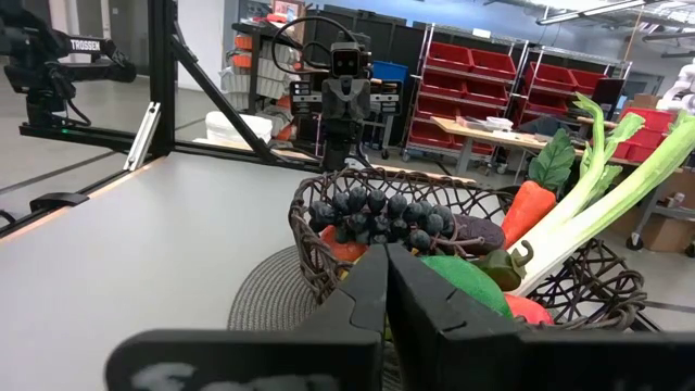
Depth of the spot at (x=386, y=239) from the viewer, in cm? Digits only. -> 30.7
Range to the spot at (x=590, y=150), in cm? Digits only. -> 39.2
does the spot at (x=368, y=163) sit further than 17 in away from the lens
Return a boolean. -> true
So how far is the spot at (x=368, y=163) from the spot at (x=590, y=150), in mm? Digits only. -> 443
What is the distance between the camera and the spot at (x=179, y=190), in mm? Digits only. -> 556
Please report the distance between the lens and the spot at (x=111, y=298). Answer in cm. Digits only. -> 32.0
